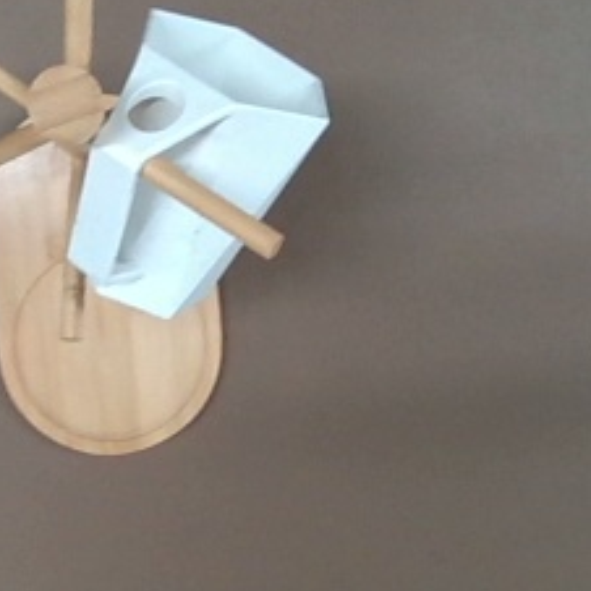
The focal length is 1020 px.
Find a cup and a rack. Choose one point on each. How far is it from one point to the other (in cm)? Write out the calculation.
Cup: pixel (200, 171), depth ~ 37.2 cm
Rack: pixel (103, 385), depth ~ 62.4 cm
Gap in the image plane ~ 10.8 cm
Depth gap = 62.4 - 37.2 = 25.2 cm
Straight-line distance = sqrt(gap in the image plane**2 + depth gap**2) = sqrt(10.8**2 + 25.2**2) = 27.4 cm
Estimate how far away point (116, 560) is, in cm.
64.5
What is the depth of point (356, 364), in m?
0.636
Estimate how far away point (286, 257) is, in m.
0.628
